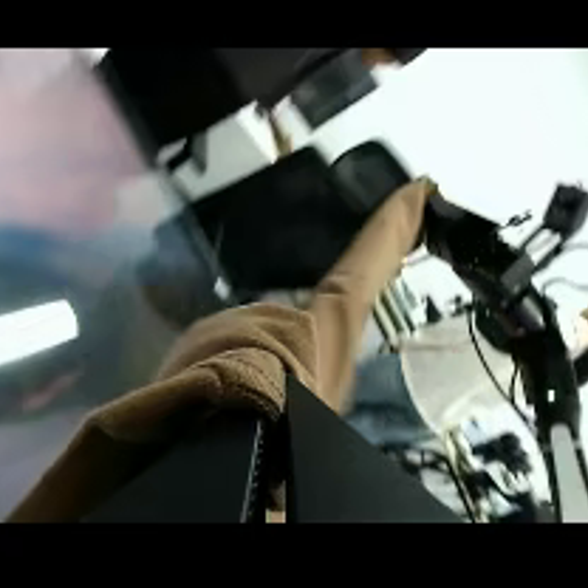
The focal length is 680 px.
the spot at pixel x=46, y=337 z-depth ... 0.731 meters
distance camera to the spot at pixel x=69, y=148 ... 0.988 meters
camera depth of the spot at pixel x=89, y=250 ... 0.902 meters
